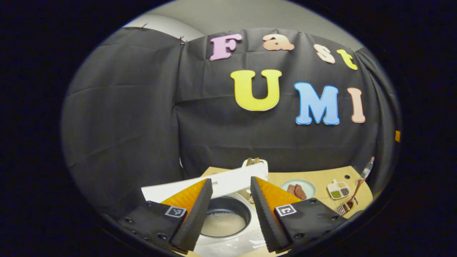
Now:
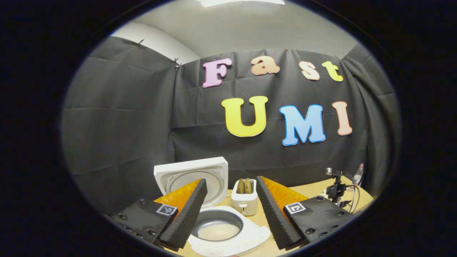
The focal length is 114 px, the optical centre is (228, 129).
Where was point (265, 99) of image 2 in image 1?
[279, 73]
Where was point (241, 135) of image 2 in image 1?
[251, 109]
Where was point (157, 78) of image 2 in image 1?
[160, 53]
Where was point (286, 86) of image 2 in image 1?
[300, 64]
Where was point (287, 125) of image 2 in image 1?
[301, 102]
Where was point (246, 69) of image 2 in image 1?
[258, 44]
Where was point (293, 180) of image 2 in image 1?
[303, 164]
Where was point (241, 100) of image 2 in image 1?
[252, 73]
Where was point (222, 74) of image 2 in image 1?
[232, 48]
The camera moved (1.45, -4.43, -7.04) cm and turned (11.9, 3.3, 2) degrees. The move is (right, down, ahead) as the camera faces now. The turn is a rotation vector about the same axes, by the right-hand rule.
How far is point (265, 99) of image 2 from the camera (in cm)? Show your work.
Match in image 1: (279, 73)
Lens distortion: too large to triangulate
Depth ≈ 81.2 cm
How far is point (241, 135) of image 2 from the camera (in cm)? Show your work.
Match in image 1: (251, 109)
Lens distortion: small
Without the rotation = (251, 109) rotated by (-11.9, -3.3, -2) degrees = (244, 132)
Disparity in x = 244 - 241 = 3 px, too small to triangulate
Depth ≈ 84.4 cm
